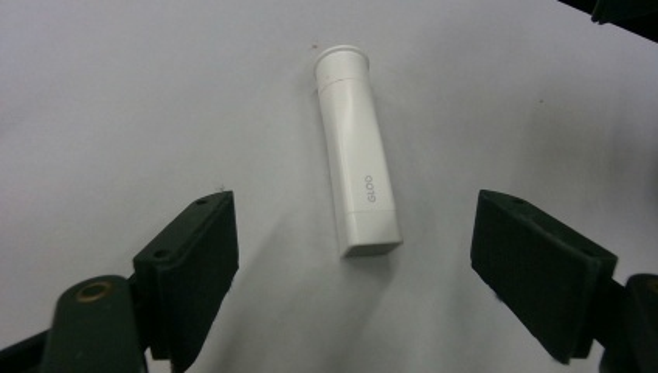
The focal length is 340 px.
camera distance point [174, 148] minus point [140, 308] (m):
0.081
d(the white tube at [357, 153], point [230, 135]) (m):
0.060
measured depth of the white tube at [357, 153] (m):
0.129
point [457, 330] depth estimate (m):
0.126
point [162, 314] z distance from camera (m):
0.062
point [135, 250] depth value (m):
0.122
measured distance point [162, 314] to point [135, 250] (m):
0.071
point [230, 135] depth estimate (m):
0.151
